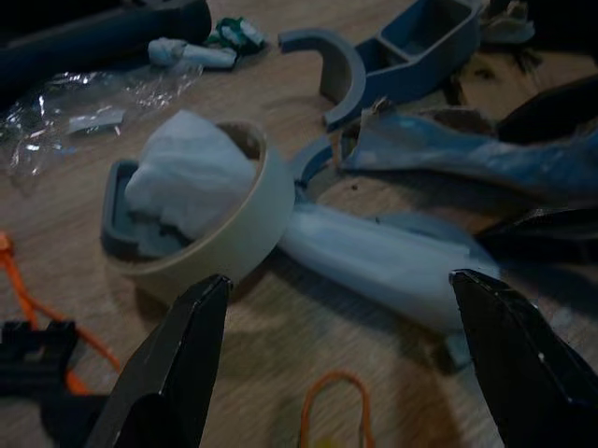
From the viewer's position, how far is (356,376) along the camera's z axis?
0.132 metres

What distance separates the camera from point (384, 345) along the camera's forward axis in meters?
0.138

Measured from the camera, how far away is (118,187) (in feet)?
0.507

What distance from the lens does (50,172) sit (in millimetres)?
226

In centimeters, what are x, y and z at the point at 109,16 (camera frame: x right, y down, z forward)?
(-14.4, -15.7, 28.0)

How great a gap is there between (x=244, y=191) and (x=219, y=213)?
0.48 inches

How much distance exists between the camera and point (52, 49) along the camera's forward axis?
266 millimetres

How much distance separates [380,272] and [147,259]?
0.085 meters

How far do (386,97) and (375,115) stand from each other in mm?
57

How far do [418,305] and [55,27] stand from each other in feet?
1.030

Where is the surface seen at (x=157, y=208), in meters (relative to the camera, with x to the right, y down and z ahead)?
(-0.056, -0.007, 0.146)

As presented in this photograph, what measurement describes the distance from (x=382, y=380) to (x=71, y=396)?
0.108 m

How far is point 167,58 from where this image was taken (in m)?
0.285

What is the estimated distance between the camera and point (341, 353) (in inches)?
5.44

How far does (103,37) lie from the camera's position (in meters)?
0.277

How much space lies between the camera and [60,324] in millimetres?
151

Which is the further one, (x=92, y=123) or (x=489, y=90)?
(x=92, y=123)

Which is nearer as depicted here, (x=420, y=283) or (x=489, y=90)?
(x=420, y=283)

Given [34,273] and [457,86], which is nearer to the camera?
[34,273]

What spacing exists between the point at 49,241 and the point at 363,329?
0.159 metres

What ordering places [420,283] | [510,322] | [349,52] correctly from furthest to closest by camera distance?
1. [349,52]
2. [420,283]
3. [510,322]

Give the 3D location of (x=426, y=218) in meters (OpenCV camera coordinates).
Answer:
(0.051, -0.004, 0.164)

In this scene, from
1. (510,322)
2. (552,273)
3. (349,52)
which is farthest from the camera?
(349,52)
